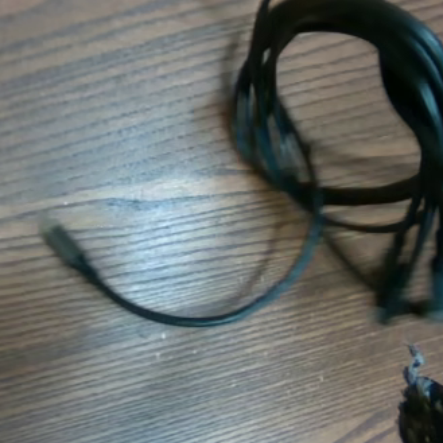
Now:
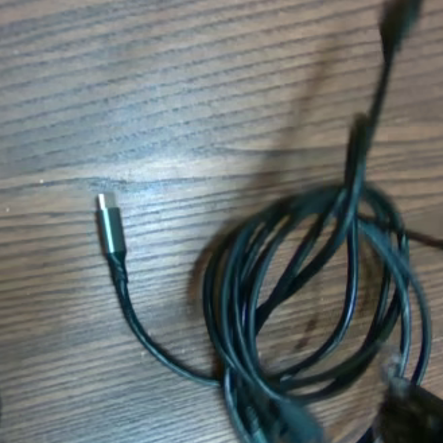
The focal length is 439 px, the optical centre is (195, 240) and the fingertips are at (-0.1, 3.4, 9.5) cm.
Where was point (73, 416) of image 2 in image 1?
[97, 412]
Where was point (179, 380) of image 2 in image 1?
[192, 379]
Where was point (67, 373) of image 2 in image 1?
[91, 373]
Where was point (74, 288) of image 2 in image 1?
[97, 296]
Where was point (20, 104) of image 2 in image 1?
[47, 138]
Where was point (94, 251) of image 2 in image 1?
[113, 262]
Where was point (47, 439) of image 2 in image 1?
[74, 433]
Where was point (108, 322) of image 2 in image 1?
[126, 326]
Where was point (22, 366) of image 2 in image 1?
[51, 367]
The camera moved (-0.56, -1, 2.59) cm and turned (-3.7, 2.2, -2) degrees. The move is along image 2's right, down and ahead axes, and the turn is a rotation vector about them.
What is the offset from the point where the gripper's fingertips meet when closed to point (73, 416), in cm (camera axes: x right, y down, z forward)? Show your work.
Same point in image 1: (97, 412)
Lens distortion: small
With the camera's turn undone = (97, 412) rotated by (3.7, -2.2, 2) degrees = (76, 378)
Disparity in y = 378 - 416 = -38 px
Pixels from centre = 378 - 240 = 138 px
Depth = (focal length × move down - pixels from centre × move ahead) / disparity = (439 × (-1) - 138 × 2.59) / (-38) = (-439 - 357.42) / (-38) = -796.42 / (-38) = 21.0 cm
Right of the camera = (x - centre x) × depth / focal length = (73 - 195) × 21.0 / 439 = -5.8 cm
Down from the camera = (y - centre y) × depth / focal length = (416 - 240) × 21.0 / 439 = 8.4 cm
Offset = (right, down, depth) - fingertips = (-5.8, 8.4, 21.0) - (-0.1, 3.4, 9.5) = (-5.7, 5.0, 11.5) cm
Is that point where the fingertips would close? no
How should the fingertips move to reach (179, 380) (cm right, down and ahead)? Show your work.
Same point in image 1: (192, 379)
Lens distortion: small
With the camera's turn undone = (192, 379) rotated by (3.7, -2.2, 2) degrees = (171, 348)
Disparity in y = 348 - 380 = -32 px
Pixels from centre = 348 - 240 = 108 px
Depth = (focal length × move down - pixels from centre × move ahead) / disparity = (439 × (-1) - 108 × 2.59) / (-32) = (-439 - 279.72) / (-32) = -718.72 / (-32) = 22.5 cm
Right of the camera = (x - centre x) × depth / focal length = (179 - 195) × 22.5 / 439 = -0.8 cm
Down from the camera = (y - centre y) × depth / focal length = (380 - 240) × 22.5 / 439 = 7.2 cm
Offset = (right, down, depth) - fingertips = (-0.8, 7.2, 22.5) - (-0.1, 3.4, 9.5) = (-0.7, 3.8, 13.0) cm
Is that point where the fingertips would close? no
